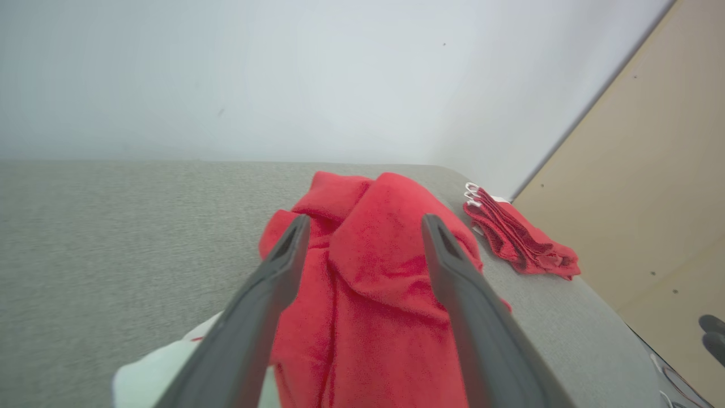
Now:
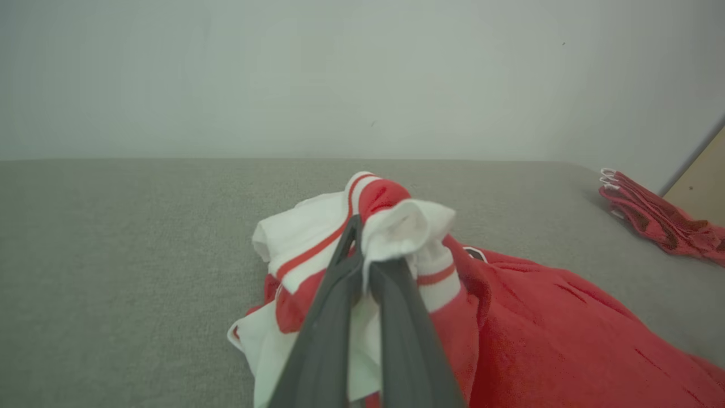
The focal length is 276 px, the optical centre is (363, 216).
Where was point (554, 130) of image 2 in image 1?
[419, 145]
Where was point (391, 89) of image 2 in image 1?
[232, 86]
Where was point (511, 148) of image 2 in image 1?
[379, 160]
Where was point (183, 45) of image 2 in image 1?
out of view
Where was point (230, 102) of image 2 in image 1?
out of view
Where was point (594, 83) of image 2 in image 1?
[453, 102]
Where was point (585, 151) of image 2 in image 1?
[446, 164]
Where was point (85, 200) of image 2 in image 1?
out of view
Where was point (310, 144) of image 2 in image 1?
[117, 149]
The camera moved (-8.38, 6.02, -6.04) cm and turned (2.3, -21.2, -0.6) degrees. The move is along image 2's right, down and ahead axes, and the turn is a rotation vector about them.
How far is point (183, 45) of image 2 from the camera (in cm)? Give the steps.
Same point in image 1: out of view, so can't triangulate
Depth ≈ 39.1 cm
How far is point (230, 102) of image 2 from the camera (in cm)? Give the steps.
Same point in image 1: out of view, so can't triangulate
Depth ≈ 45.4 cm
